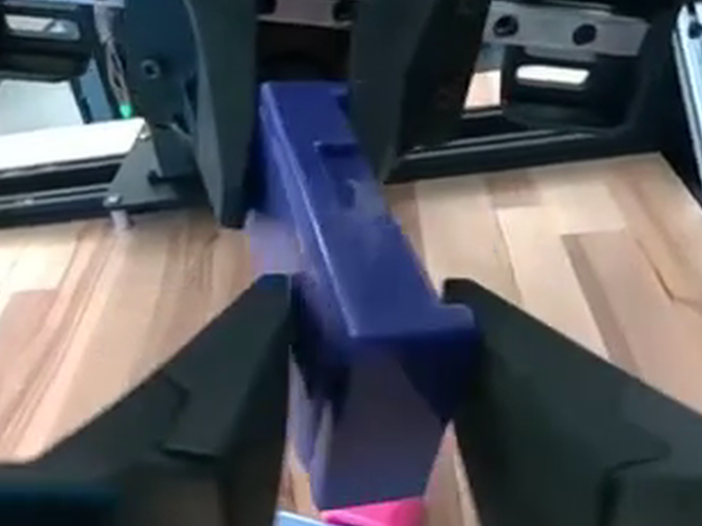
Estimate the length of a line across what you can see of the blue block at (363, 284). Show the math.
Real size: about 6.6 cm
Edges: (321, 84), (408, 497)
Size in the image = sqrt((408 - 321)^2 + (497 - 84)^2) = 422 px
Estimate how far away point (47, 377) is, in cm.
45.5
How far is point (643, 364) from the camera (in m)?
0.387
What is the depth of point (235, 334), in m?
0.086
